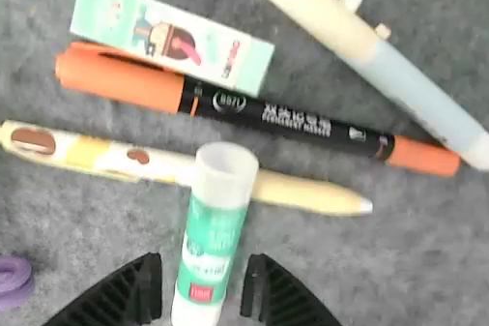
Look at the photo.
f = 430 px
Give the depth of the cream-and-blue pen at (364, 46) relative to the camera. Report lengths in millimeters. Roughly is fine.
137 millimetres
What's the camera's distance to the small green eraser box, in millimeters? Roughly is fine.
132 millimetres
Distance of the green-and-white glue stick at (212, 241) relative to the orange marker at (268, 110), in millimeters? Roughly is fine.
49 millimetres
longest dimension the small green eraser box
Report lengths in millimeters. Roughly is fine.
61 millimetres
